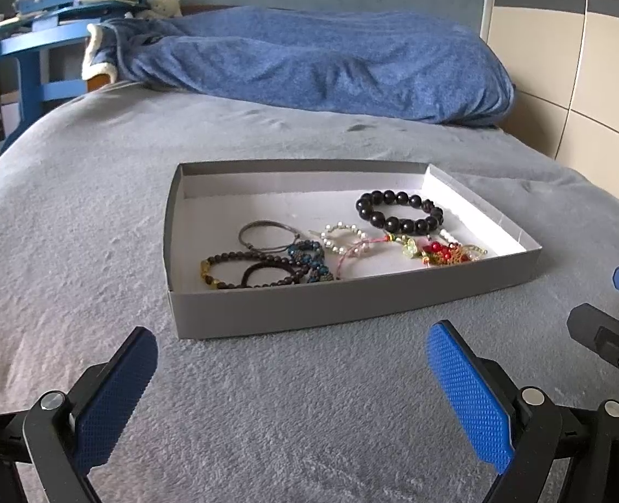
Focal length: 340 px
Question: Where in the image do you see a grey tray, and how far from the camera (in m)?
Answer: column 348, row 296, 0.19 m

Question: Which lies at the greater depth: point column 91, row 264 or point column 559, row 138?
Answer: That would be point column 559, row 138.

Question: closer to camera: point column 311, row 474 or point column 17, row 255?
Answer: Point column 311, row 474 sits closer.

